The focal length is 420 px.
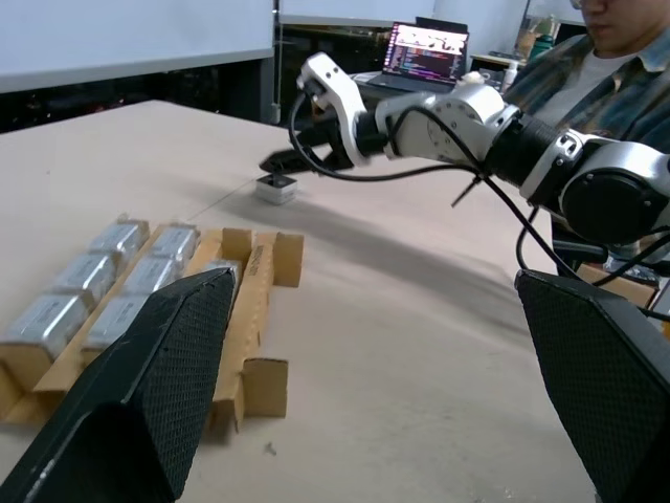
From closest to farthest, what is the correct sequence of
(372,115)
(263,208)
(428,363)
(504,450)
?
1. (504,450)
2. (428,363)
3. (372,115)
4. (263,208)

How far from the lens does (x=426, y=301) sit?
1.193ft

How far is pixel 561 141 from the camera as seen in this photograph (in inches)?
12.57

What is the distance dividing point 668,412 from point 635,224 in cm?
29.4

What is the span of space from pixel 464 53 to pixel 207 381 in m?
1.602

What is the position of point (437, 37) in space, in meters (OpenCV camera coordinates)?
(0.359, -0.768, 1.441)

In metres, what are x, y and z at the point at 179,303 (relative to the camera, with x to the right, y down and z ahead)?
(-0.028, 0.009, 0.074)

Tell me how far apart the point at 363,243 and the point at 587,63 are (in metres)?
0.794

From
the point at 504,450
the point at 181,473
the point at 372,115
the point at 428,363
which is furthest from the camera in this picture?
the point at 372,115

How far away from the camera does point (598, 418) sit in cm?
7.1

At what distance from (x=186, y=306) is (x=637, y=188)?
320 millimetres

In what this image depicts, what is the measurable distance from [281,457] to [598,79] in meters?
0.990

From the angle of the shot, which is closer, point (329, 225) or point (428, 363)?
point (428, 363)

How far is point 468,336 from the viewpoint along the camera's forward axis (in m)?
0.330

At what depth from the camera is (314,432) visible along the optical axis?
0.243 metres

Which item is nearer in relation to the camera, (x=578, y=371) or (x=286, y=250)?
(x=578, y=371)

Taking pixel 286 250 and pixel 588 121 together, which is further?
pixel 588 121

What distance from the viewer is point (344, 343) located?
0.309 m

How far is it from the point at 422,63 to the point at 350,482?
151.3cm

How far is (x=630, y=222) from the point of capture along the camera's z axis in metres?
0.295

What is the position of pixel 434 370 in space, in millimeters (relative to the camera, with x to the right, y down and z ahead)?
(72, 84, 296)

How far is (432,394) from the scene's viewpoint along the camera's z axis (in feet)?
0.908

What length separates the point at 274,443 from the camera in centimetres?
23.4
